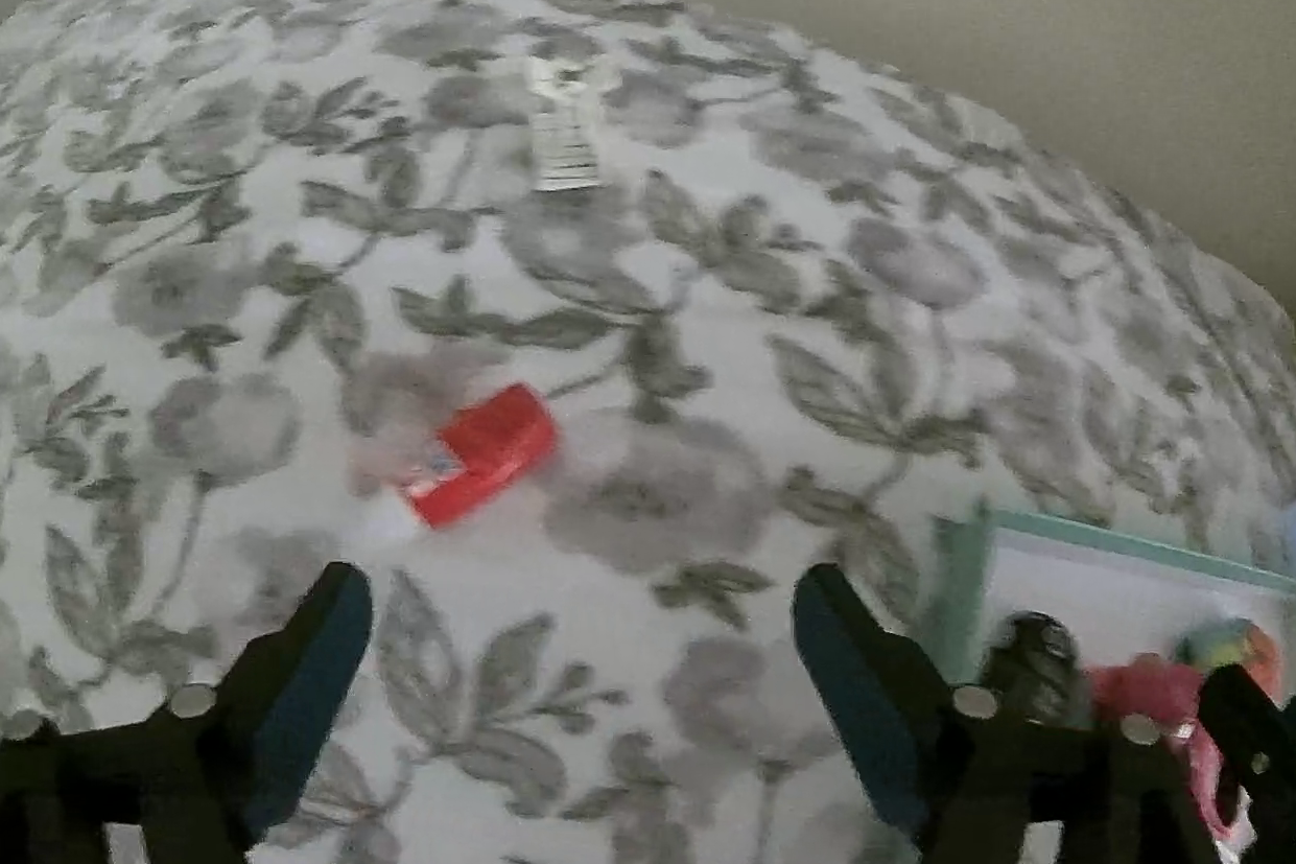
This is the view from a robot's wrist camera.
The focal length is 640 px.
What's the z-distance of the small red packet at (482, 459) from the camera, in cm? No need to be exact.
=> 19 centimetres.
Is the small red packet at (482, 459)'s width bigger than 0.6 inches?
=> Yes.
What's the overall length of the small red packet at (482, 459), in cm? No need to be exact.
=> 5 centimetres.
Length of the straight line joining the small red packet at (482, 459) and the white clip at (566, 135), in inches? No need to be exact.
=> 6 inches.
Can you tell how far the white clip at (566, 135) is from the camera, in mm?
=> 250 millimetres.
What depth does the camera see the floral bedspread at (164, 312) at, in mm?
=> 230 millimetres.
